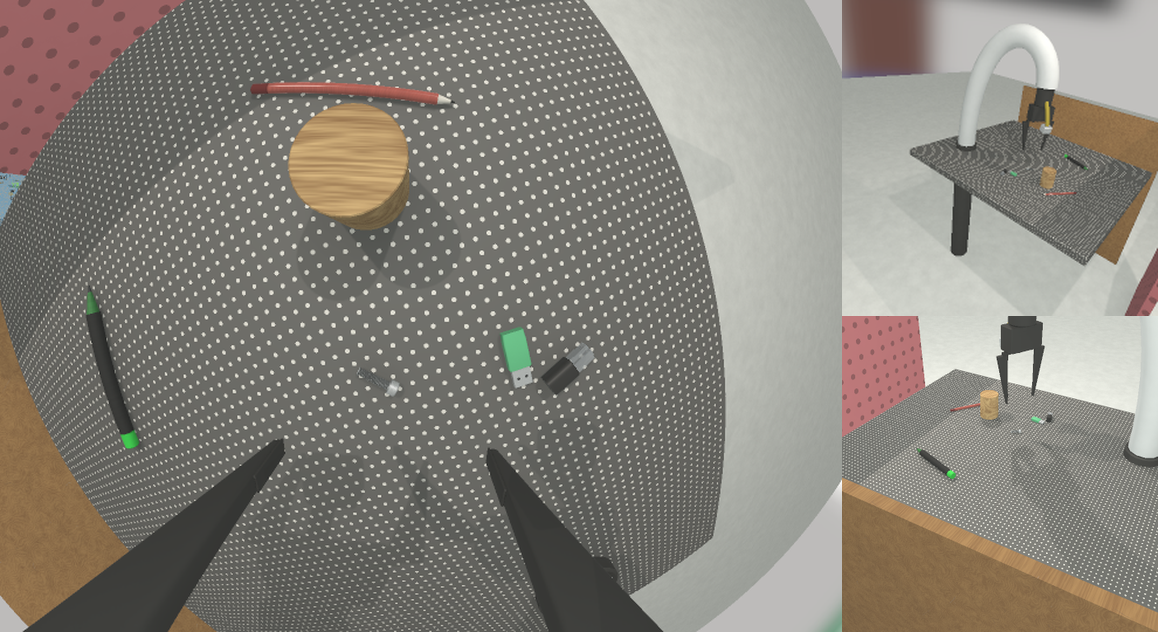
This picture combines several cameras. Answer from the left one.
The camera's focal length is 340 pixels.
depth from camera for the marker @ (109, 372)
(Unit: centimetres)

The camera is 18.8 cm from the marker @ (109, 372).

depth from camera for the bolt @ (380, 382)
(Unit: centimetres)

The camera is 19.7 cm from the bolt @ (380, 382).

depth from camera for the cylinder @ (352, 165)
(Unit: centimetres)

The camera is 12.0 cm from the cylinder @ (352, 165).

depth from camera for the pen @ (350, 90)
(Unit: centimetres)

The camera is 16.6 cm from the pen @ (350, 90).

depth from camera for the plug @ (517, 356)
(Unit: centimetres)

The camera is 19.5 cm from the plug @ (517, 356).

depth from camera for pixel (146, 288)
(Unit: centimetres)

The camera is 18.8 cm from pixel (146, 288).

